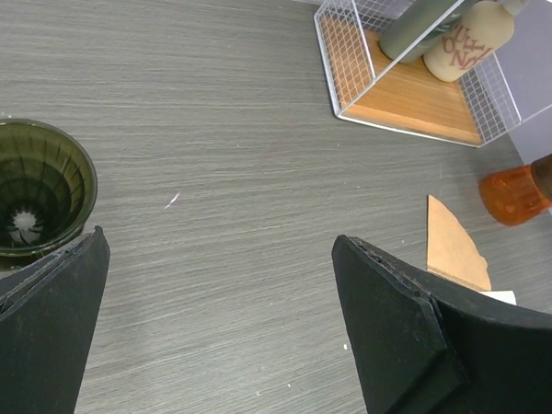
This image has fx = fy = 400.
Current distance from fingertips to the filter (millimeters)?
248
